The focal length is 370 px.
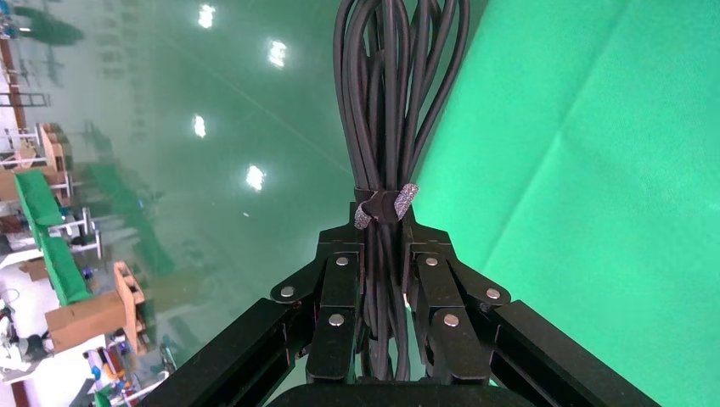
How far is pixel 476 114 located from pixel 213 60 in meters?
0.50

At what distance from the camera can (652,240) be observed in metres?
0.31

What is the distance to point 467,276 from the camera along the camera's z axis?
0.12 m

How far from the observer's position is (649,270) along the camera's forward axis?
0.31 meters

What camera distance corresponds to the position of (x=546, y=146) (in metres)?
0.34

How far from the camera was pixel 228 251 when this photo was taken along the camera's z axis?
802mm

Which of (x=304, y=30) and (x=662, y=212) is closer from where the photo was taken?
(x=662, y=212)

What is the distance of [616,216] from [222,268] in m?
0.77

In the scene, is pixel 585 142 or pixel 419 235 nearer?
pixel 419 235

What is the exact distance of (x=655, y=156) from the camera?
29.1cm

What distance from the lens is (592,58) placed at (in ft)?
0.99

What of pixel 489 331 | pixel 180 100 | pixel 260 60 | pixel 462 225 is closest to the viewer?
pixel 489 331

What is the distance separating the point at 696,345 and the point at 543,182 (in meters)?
0.18

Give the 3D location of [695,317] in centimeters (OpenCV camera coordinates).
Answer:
(27.4, 9.0, 30.0)

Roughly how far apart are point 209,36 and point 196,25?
0.05 meters

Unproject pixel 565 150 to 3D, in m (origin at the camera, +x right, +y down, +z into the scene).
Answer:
(0.185, -0.052, 0.332)

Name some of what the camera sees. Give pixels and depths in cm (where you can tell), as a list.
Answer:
- strap (385, 207): 13.9 cm
- data cable (390, 101)

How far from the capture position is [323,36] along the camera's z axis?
47.1 cm
